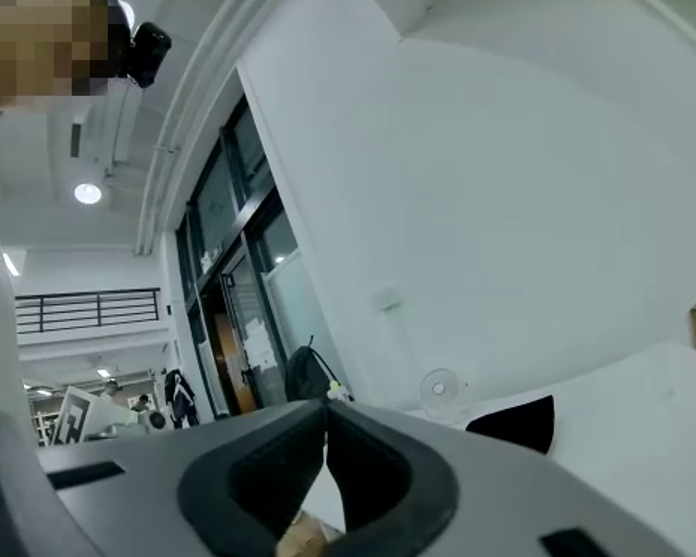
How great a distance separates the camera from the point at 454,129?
32.06 inches

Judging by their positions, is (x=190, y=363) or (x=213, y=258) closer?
(x=213, y=258)

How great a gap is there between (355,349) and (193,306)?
12.166ft

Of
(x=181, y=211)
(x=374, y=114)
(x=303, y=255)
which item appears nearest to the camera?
(x=374, y=114)

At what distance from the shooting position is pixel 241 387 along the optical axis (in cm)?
266.4

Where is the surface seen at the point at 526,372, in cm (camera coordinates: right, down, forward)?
(64.1, 32.0, 65.9)

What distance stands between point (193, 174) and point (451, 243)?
14.653 feet

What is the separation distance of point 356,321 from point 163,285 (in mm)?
5115

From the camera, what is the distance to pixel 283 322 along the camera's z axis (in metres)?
2.02

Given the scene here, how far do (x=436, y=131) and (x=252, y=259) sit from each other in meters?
1.98

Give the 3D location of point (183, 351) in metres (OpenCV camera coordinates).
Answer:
(-3.012, 1.307, 3.402)

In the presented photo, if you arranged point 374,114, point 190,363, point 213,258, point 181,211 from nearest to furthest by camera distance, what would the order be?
point 374,114 < point 213,258 < point 190,363 < point 181,211

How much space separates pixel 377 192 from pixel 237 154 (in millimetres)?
2802

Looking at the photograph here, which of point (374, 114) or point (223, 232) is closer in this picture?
point (374, 114)

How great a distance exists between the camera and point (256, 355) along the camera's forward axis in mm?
2298

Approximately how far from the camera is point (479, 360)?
76.5 centimetres

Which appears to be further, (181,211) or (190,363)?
(181,211)

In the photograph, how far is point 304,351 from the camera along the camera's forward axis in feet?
3.55

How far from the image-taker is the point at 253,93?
1.85m

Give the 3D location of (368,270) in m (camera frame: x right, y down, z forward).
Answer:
(0.100, -0.040, 1.076)

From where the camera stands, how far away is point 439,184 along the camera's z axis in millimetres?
866

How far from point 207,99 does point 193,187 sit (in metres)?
1.72

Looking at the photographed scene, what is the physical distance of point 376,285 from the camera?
105.1 centimetres
